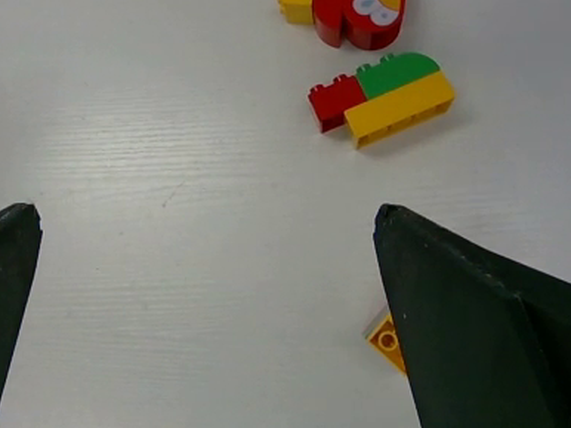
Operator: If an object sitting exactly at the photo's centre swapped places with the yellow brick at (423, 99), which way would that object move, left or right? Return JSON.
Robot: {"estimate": "right"}
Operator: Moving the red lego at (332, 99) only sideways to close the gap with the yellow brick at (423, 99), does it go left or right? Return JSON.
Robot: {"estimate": "right"}
